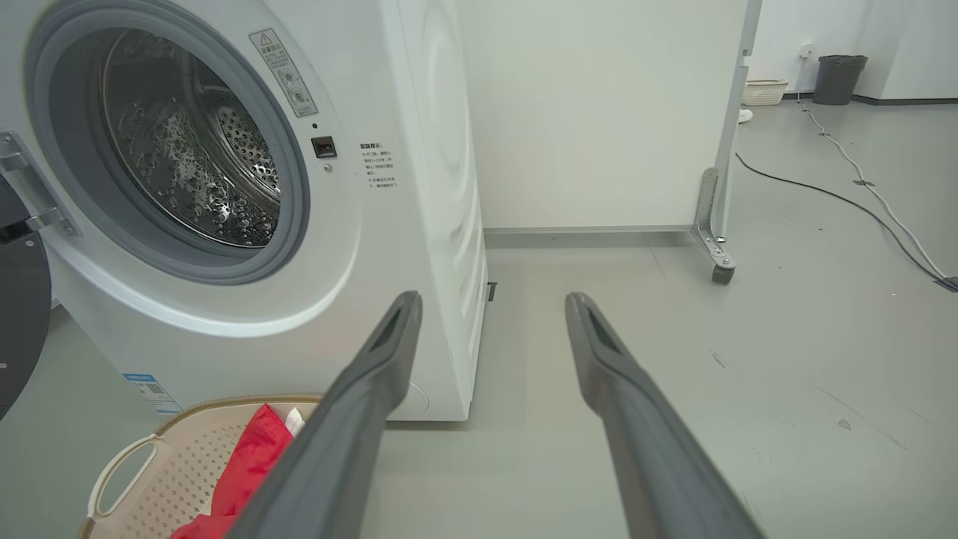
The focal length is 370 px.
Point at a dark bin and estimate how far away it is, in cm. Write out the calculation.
Pixel: (839, 78)
Edges: (817, 76), (856, 82)
Size in pixels = √((856 − 817)² + (82 − 76)²) = 39 px
Real size ≈ 22.2 cm
Depth = focal length × real size / size in pixels = 370 × 22.2 / 39 = 210.6 cm
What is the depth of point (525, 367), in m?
0.678
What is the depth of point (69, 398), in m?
0.708
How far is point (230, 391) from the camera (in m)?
0.560
